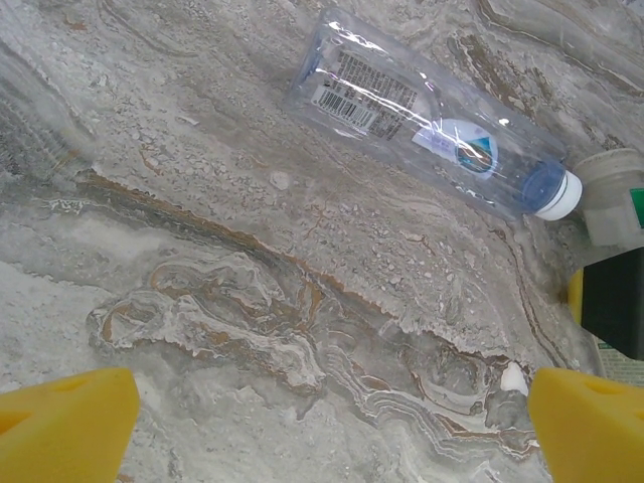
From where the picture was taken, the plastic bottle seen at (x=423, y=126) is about 19.2 cm away.
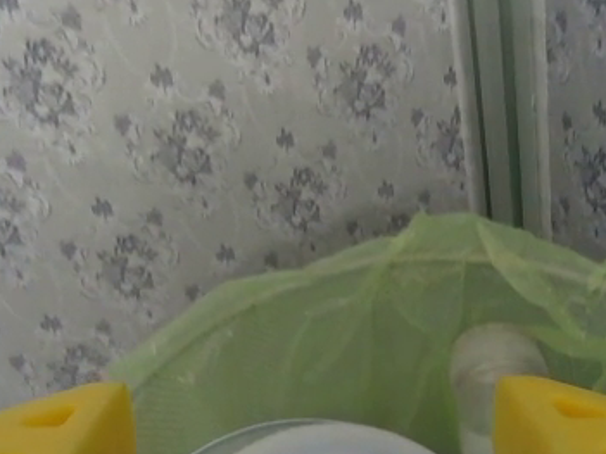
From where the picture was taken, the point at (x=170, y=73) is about 36.4 cm away.
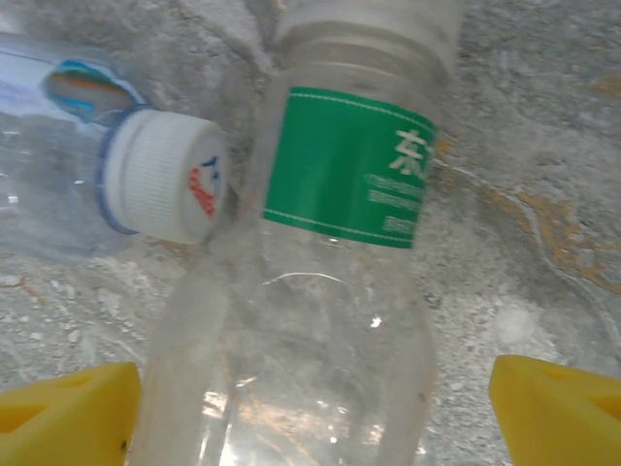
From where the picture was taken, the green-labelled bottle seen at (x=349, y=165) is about 7.2 cm away.
